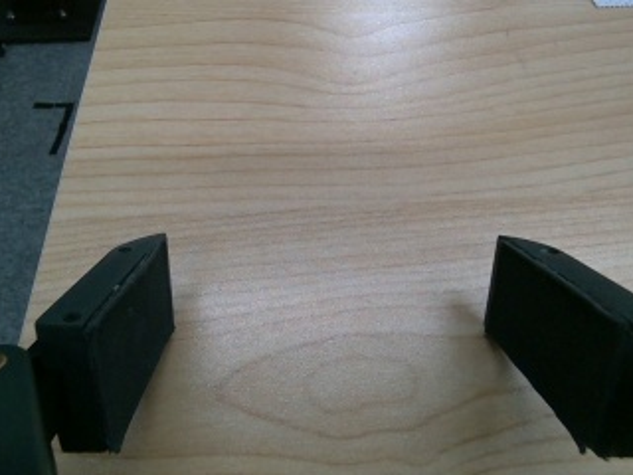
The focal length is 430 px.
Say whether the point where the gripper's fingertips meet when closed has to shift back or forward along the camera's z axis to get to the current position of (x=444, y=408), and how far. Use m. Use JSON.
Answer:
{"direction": "back", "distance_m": 0.019}

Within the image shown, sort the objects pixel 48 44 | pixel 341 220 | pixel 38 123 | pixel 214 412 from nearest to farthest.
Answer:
pixel 214 412 < pixel 341 220 < pixel 38 123 < pixel 48 44

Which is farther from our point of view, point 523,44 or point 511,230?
point 523,44

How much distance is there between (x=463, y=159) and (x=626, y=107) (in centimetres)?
6.1

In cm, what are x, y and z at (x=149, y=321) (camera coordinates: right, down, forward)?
(-3.1, 1.6, 7.7)

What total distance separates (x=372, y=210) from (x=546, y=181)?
0.052 meters

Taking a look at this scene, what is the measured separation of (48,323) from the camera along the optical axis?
2.32 inches

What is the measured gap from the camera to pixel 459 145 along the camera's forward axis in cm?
13.2

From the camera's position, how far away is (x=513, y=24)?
16.2cm

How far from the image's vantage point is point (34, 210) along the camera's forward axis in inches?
33.96

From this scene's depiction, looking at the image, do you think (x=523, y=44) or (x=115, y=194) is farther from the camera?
(x=523, y=44)

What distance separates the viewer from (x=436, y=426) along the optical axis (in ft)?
0.305

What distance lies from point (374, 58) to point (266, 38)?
39 mm

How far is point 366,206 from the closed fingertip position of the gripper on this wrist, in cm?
2.0

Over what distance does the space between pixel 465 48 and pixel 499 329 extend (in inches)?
4.11

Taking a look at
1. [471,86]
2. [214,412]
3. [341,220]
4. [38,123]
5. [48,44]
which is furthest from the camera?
[48,44]

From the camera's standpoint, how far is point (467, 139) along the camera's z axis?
5.23 inches

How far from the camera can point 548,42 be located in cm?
15.7

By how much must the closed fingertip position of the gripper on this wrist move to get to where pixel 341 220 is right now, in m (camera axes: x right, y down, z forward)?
(0.003, -0.012, 0.003)

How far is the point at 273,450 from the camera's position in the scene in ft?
0.291

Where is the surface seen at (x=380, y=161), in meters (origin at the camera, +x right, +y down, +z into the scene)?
(0.019, -0.022, 0.127)

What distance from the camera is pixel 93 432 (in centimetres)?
6.3

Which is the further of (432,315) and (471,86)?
(471,86)

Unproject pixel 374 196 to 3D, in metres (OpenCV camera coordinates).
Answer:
(0.016, -0.011, 0.121)

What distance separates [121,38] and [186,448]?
0.451 ft

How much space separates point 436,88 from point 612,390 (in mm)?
107

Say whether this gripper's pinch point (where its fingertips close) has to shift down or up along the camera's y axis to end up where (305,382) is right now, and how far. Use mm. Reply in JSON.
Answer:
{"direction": "down", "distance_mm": 25}
